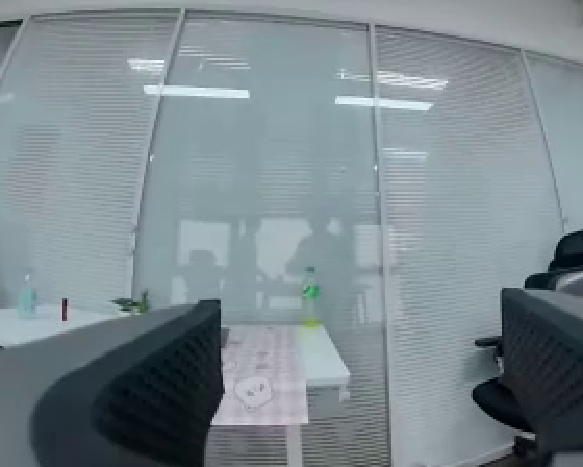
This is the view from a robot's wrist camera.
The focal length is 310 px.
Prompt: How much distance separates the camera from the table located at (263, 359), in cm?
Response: Its depth is about 92.1 centimeters.

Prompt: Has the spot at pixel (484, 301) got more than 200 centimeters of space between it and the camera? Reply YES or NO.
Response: NO

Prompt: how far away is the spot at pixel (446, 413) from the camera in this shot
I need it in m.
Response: I'd estimate 1.346 meters.

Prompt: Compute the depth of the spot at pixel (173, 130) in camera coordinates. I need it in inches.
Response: It's about 57.6 inches away.

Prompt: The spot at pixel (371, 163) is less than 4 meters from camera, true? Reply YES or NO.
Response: YES

